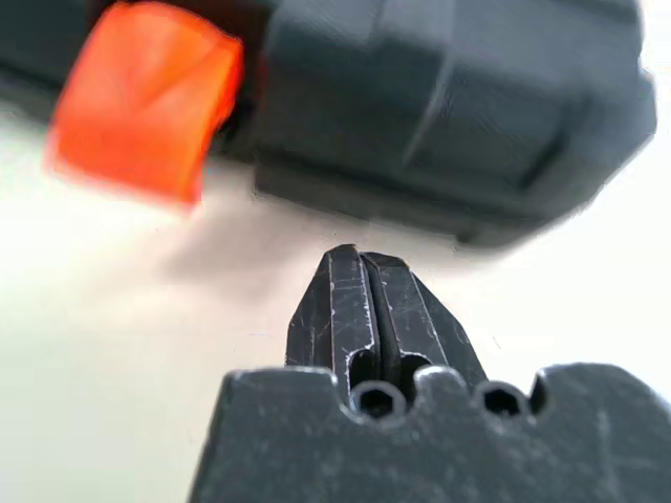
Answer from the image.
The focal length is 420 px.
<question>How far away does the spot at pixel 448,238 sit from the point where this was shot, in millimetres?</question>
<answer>Roughly 140 millimetres from the viewpoint.</answer>
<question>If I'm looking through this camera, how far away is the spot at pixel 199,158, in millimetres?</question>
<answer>Estimated at 83 millimetres.</answer>
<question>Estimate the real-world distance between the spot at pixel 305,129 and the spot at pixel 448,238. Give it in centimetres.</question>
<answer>Roughly 6.7 centimetres in a straight line.</answer>
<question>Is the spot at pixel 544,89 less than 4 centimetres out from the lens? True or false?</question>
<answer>false</answer>
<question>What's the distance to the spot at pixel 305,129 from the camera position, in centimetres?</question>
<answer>I'd say 9.7 centimetres.</answer>
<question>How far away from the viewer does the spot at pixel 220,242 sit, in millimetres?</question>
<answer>125 millimetres or so.</answer>
